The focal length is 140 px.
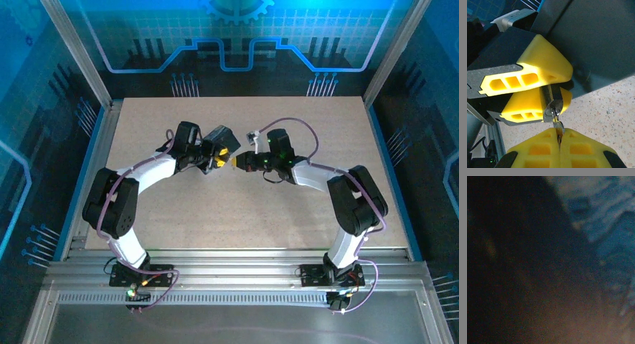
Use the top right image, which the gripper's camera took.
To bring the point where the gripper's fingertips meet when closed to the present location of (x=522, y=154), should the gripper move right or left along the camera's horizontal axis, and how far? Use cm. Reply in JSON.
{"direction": "left", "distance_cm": 1.9}

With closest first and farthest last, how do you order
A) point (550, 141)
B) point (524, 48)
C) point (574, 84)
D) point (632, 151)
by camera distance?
point (550, 141), point (524, 48), point (574, 84), point (632, 151)

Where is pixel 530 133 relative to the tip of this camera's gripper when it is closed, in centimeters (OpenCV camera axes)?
(-5.7, 9.0, 25.5)

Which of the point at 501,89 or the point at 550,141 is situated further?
the point at 501,89

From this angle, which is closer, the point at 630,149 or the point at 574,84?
the point at 574,84

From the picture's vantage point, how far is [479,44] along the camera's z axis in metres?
0.119

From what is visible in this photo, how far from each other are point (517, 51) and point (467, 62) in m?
0.047

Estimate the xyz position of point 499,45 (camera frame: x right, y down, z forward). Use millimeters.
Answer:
(-37, -27, 100)

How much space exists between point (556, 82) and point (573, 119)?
17.3 cm

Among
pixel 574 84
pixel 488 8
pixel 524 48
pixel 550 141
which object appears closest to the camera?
pixel 550 141

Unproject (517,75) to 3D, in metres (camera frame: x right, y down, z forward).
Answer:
(-0.021, -0.005, 0.090)

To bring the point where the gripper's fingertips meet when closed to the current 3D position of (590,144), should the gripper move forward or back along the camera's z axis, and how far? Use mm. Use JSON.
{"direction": "back", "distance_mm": 24}

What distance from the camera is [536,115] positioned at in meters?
0.123

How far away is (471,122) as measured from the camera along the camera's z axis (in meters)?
0.698

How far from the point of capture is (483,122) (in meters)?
0.138

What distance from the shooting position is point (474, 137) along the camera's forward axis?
0.737m

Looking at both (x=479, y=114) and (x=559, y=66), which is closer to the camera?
(x=559, y=66)

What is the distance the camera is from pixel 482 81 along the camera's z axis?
0.092m

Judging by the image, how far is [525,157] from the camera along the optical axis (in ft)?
0.194

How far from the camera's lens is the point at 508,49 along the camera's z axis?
95 millimetres

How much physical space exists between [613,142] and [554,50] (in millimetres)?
157

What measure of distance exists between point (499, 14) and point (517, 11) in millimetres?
485

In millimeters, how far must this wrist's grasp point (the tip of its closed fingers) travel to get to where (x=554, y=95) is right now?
28

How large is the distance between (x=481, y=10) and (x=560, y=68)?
0.600m

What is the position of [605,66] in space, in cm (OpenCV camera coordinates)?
(3.5, -1.1, 8.8)

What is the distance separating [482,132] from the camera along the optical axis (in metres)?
0.689
